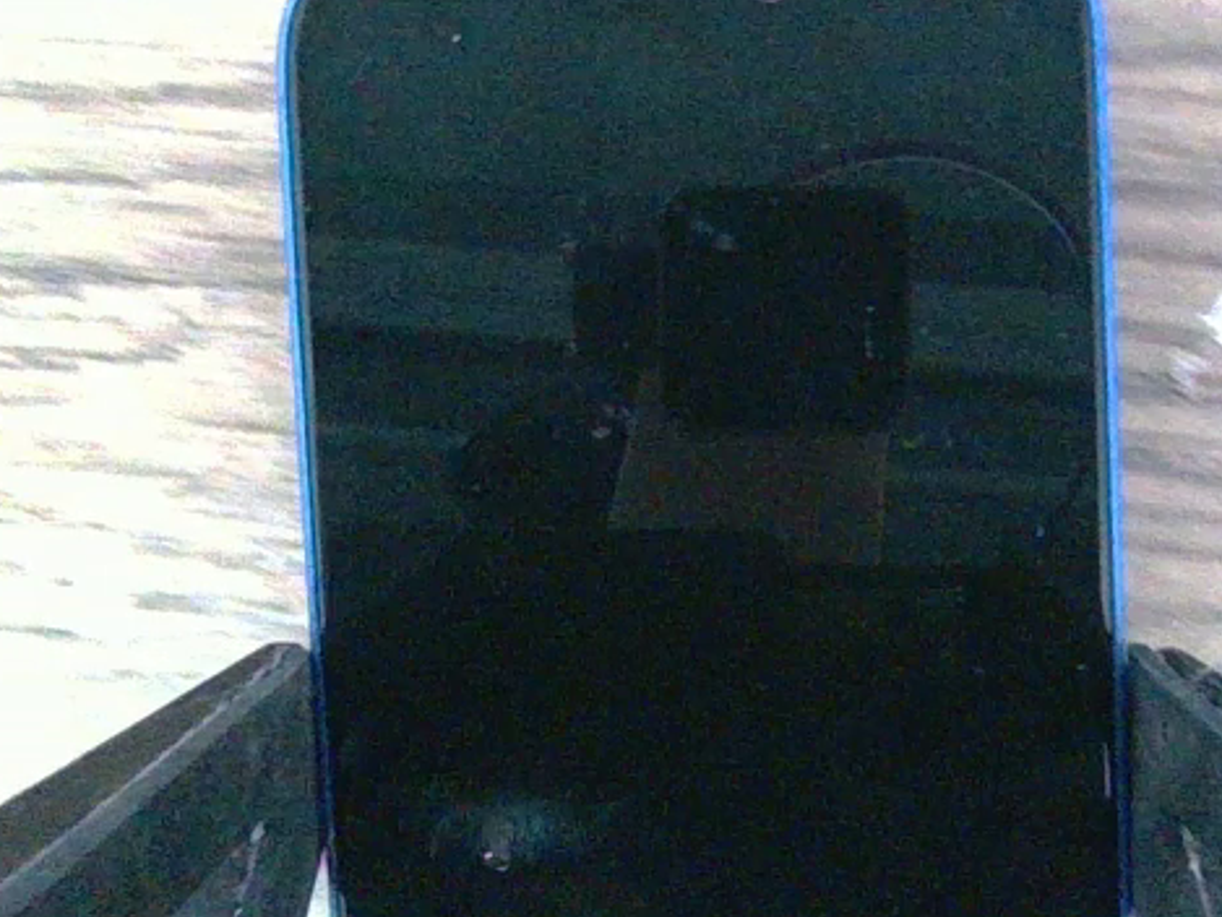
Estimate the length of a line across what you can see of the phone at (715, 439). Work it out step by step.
Actual size ~ 7.1 cm
Edges: (302, 454), (1112, 425)
Apparent size = sqrt((1112 - 302)**2 + (454 - 425)**2) = 811 px
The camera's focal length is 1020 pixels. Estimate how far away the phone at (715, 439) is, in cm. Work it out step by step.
Depth = focal length * actual size / apparent size = 1020 * 7.1 / 811 = 8.9 cm
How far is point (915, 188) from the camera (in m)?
0.088
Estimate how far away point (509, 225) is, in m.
0.089
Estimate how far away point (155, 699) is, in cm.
9.8
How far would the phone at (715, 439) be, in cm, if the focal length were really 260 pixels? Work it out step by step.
Depth = focal length * actual size / apparent size = 260 * 7.1 / 811 = 2.3 cm
